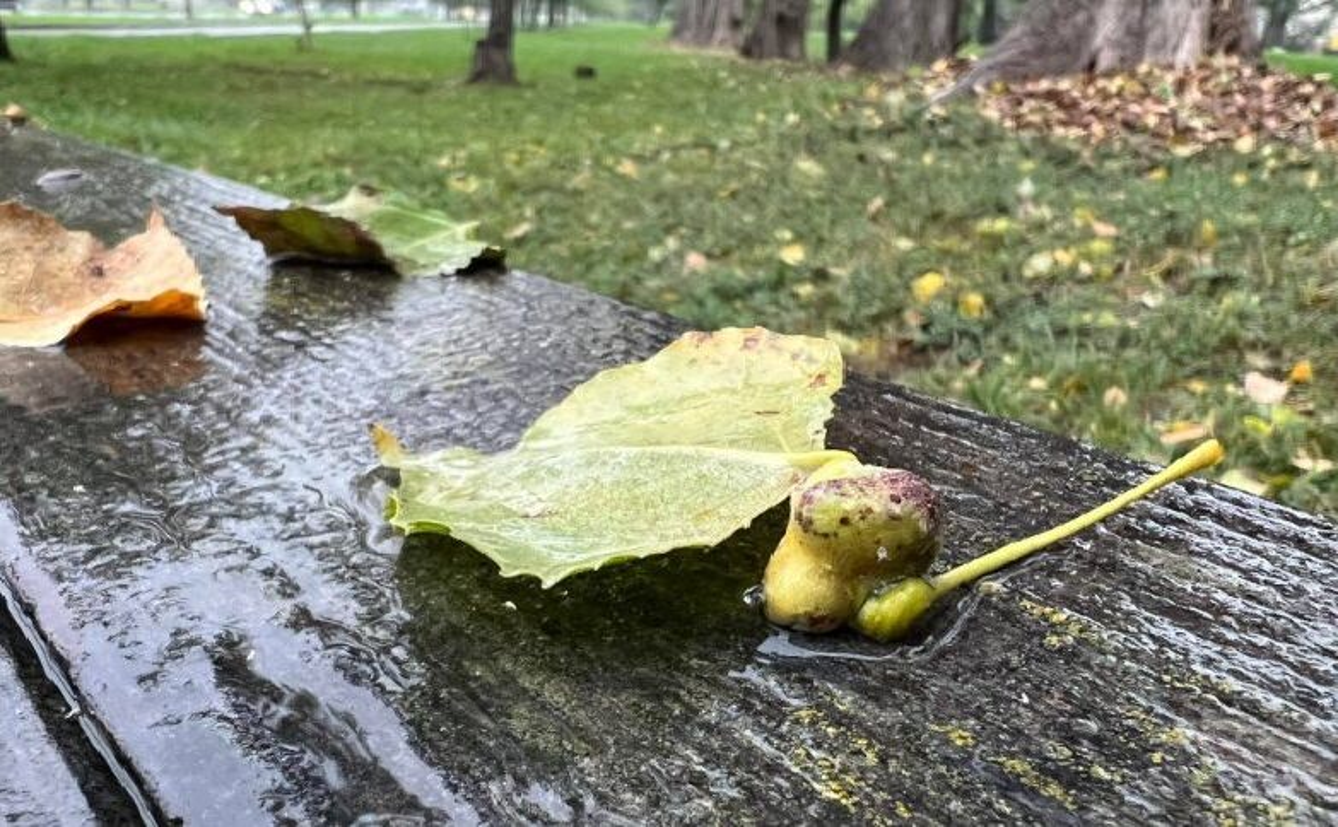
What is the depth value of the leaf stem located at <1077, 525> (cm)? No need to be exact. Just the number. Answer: 16
